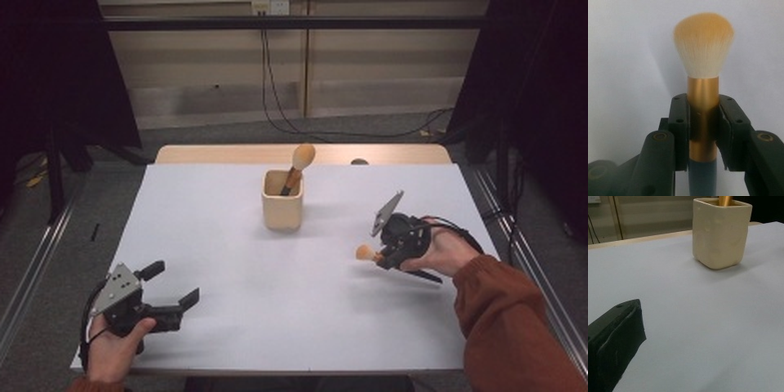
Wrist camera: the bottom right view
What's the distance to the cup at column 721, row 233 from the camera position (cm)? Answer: 27.7 cm
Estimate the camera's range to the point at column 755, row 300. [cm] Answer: 24.8 cm
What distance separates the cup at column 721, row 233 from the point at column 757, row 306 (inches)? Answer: 5.1 in
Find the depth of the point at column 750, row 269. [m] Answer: 0.331 m
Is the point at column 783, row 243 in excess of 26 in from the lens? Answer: no
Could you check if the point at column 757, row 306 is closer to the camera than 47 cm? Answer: yes
